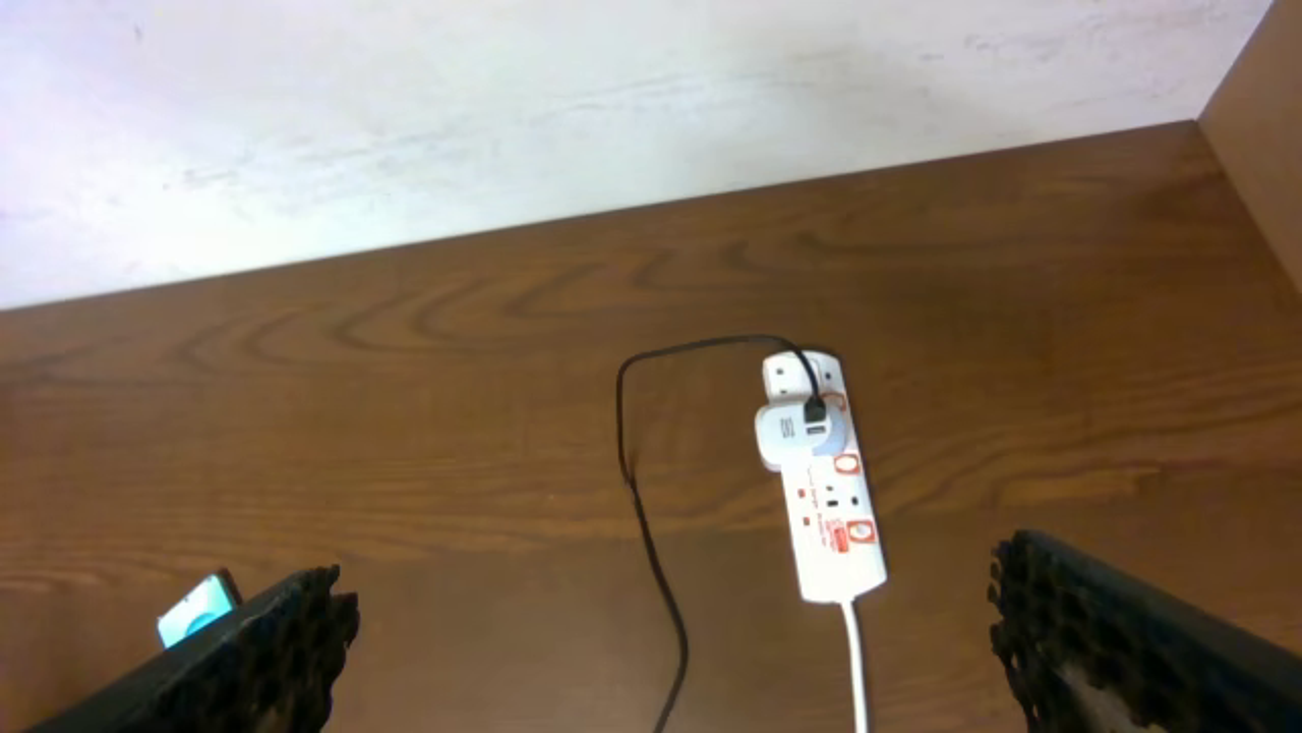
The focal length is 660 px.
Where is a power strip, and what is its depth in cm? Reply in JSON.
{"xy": [824, 475], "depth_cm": 52.9}
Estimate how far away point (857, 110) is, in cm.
60.6
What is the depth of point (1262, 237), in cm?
56.9
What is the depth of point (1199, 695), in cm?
6.2
